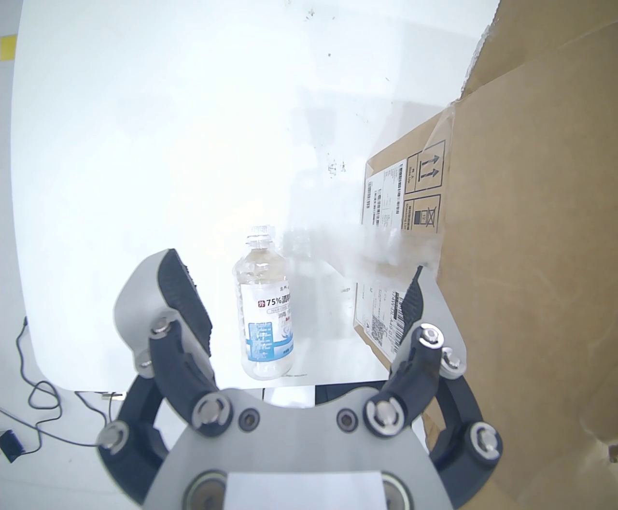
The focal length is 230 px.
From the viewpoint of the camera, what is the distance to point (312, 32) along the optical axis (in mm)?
273

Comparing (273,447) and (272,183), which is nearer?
(273,447)

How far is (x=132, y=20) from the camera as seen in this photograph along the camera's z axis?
244mm

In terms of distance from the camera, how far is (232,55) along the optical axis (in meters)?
0.266

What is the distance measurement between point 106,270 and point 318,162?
11.99 inches

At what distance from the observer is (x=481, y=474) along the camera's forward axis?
0.180ft

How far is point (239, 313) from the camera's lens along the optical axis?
27.2 centimetres

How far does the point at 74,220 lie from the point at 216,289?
0.192m

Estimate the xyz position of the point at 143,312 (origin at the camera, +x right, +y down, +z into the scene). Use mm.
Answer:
(-57, 20, 82)

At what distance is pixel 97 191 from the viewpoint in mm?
267

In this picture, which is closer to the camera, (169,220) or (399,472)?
(399,472)

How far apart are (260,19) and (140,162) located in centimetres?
22.9

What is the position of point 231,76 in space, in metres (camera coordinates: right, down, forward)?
(-0.083, -0.221, 0.270)

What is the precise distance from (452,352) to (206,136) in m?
0.317

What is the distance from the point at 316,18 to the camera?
27.1 centimetres

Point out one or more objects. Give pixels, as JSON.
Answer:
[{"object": "clear bottle", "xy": [265, 314]}]

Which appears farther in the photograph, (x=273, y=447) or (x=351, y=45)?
(x=351, y=45)

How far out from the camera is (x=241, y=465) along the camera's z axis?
0.049 metres
